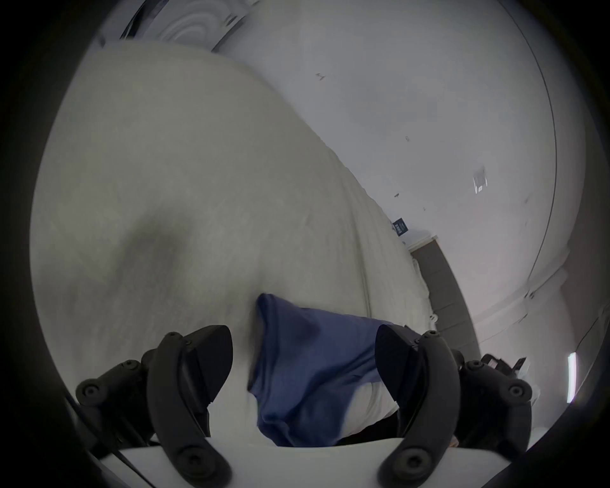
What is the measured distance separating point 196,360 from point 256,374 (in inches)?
2.99

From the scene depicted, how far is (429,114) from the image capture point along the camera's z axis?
2.565 ft

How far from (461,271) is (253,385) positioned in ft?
8.792

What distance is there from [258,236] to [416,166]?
133.7 cm

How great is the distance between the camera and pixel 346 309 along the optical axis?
0.828ft

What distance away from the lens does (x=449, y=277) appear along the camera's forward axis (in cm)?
109.9

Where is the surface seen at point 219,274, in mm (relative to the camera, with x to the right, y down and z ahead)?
(-68, 24, 131)

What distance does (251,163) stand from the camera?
236 millimetres

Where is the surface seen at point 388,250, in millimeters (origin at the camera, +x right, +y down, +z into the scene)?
(347, 25, 703)

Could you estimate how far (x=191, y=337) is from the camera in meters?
0.068

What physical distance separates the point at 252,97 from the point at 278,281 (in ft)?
1.680

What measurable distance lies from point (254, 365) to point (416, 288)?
1.101 m

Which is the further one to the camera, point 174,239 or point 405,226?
point 405,226

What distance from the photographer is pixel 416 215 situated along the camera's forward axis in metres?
1.347

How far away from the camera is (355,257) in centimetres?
37.2

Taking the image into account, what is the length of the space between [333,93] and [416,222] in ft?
4.001

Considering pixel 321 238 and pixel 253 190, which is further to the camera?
pixel 321 238

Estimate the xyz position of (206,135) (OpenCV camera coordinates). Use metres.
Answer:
(-0.130, -0.143, 0.185)

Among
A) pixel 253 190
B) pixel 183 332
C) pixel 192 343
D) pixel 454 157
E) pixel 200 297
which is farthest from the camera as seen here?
pixel 454 157

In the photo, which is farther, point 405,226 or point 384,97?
point 405,226

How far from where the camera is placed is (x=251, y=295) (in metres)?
0.146

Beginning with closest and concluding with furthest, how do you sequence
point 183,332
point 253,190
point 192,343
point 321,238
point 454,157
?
point 192,343 → point 183,332 → point 253,190 → point 321,238 → point 454,157

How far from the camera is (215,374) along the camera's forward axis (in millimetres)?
69
